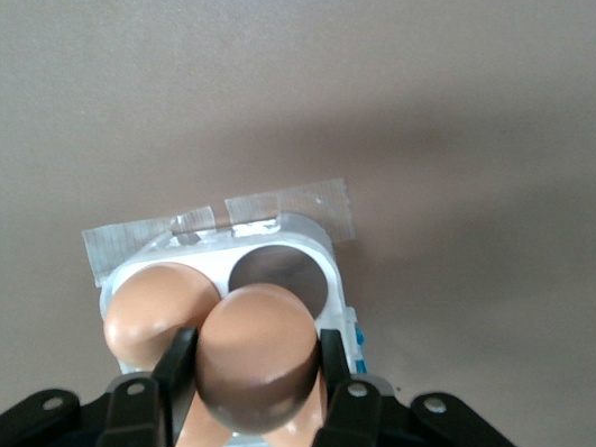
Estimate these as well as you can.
The camera sees the egg at (257,350) at a depth of 13.1 centimeters.
The width across the egg at (257,350) works out to 3.8 centimeters.
